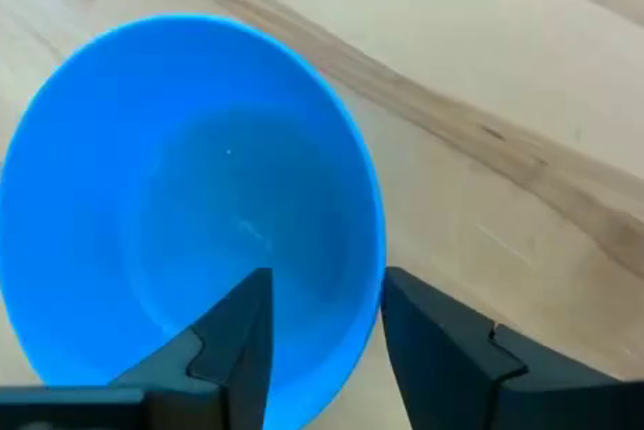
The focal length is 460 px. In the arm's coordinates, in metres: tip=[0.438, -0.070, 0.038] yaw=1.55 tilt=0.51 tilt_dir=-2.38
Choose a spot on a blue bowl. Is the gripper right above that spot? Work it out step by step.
Blue bowl: pixel (189, 172)
Where the gripper would land: (367, 274)
Error right in the image ~ -0.060 m
Error up in the image ~ 0.032 m
Image right, in the arm's axes = (cos(yaw), sin(yaw)) = (cos(1.55), sin(1.55)) = (0.021, 1.000)
Image up, in the arm's axes = (-sin(yaw), cos(yaw)) = (-1.000, 0.021)
Move = error right * image right + error up * image up = -0.060 * (0.021, 1.000) + 0.032 * (-1.000, 0.021) = (-0.033, -0.059) m
New position = tip + move = (0.438, -0.070) + (-0.033, -0.059) = (0.405, -0.129) m
Length of the move = sqrt((-0.033)**2 + (-0.059)**2) = 0.068 m
Lined up (within 0.02 m)? 0.068 >= 0.02, so no
